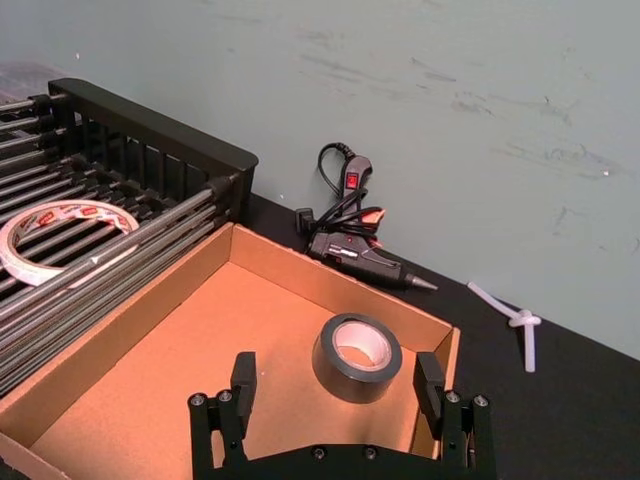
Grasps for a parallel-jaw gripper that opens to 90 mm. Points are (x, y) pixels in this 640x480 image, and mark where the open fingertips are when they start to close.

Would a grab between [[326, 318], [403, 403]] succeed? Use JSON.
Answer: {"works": true}

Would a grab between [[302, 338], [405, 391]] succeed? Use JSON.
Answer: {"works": true}

